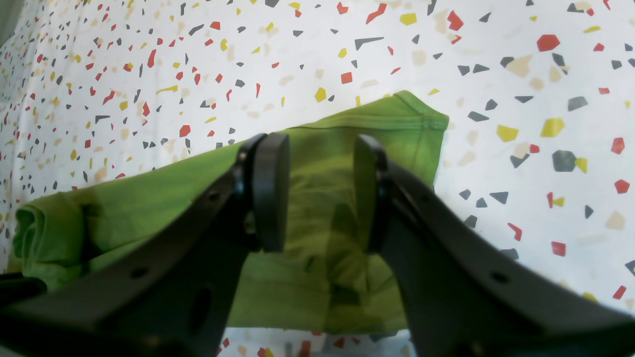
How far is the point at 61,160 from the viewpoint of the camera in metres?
0.330

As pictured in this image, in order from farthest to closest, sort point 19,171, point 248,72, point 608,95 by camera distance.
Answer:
point 19,171
point 248,72
point 608,95

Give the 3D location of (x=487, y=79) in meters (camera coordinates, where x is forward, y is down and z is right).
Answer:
(0.192, -0.071, 0.120)

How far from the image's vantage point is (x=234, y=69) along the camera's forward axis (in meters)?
0.265

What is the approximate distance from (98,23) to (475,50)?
0.433 metres

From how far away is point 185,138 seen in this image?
0.273 meters

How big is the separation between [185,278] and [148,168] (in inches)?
10.50

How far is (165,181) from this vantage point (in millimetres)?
221

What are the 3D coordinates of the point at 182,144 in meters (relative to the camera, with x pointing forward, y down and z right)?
(0.274, -0.035, -0.136)

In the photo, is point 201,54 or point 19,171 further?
point 19,171

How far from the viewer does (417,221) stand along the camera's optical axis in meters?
0.074

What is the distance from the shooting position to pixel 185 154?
271 millimetres

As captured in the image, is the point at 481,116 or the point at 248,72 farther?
the point at 248,72

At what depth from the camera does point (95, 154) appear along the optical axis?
31.2 cm

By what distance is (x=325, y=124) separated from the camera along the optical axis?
188mm

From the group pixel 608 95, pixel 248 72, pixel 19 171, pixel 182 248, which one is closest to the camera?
pixel 182 248

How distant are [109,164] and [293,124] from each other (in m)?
0.223

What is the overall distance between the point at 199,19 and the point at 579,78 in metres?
0.335

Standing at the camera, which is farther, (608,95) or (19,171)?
(19,171)

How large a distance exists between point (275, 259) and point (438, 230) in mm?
139

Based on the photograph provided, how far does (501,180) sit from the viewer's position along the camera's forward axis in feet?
0.596

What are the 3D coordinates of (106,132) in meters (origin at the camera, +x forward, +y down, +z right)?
(0.310, -0.053, -0.243)

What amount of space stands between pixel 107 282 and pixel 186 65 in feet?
0.945
